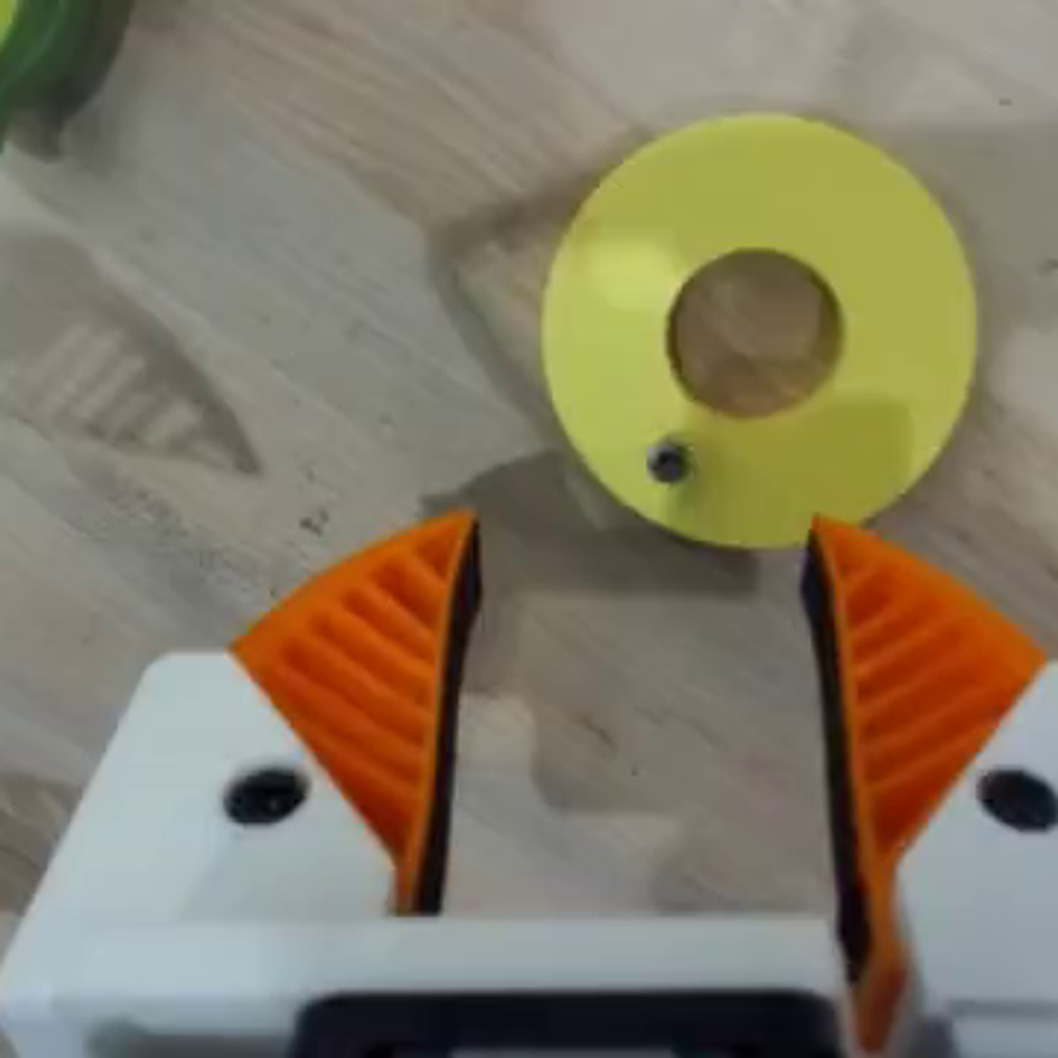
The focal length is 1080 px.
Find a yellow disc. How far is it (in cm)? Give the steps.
Pixel: (759, 180)
Endpoints: (545, 330), (974, 330)
Size in the image = 974 - 545 = 429 px
True size ≈ 8.7 cm
Depth = focal length · true size / size in the image = 1080 · 8.7 / 429 = 21.9 cm
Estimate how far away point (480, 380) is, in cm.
24.3
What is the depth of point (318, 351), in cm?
24.5
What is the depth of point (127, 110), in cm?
23.8
